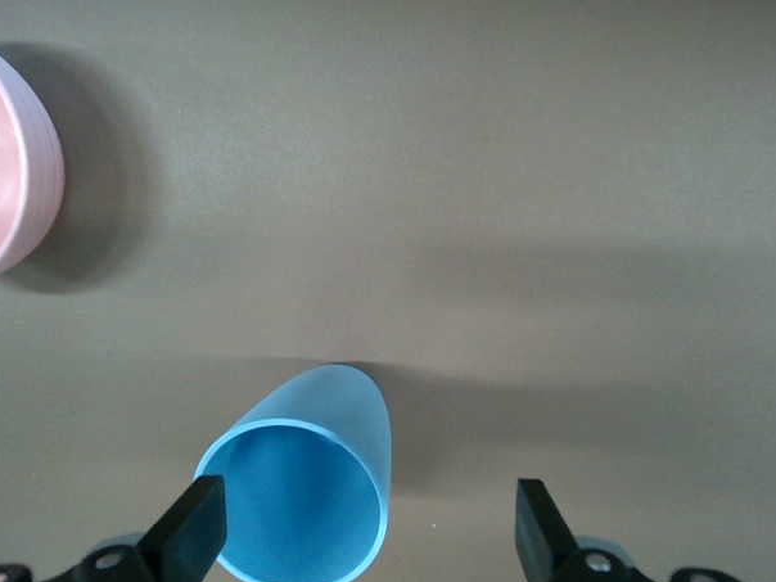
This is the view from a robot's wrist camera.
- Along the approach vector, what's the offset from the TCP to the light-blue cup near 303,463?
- Around 10.5 centimeters to go.
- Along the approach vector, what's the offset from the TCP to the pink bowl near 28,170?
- Around 7.1 centimeters to go.
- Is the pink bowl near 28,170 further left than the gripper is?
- yes
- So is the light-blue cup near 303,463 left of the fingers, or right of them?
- I'd say left.
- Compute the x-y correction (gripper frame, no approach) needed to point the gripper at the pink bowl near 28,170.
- Move 15.8 centimeters left and 11.5 centimeters up.
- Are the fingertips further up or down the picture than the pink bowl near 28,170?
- In the picture, the fingertips appear further down.
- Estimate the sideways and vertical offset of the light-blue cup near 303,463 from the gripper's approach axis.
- Shift 4.5 centimeters left and 3.6 centimeters down.
